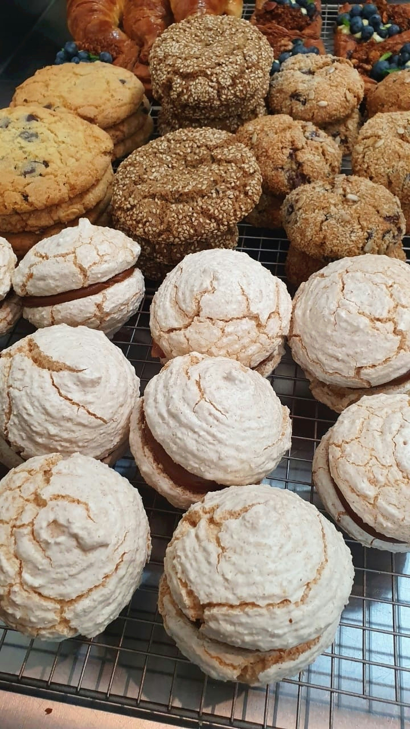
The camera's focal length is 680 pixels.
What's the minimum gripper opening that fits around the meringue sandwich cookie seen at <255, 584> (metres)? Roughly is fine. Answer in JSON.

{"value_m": 0.09}

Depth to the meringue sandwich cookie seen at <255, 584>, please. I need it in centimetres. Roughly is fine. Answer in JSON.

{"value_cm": 29}

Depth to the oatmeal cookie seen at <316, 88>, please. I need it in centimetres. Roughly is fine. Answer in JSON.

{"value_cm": 51}

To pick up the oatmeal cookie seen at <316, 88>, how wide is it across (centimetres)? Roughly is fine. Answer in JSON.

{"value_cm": 7}

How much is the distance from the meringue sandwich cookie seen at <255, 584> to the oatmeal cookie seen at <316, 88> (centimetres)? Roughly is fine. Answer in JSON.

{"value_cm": 38}

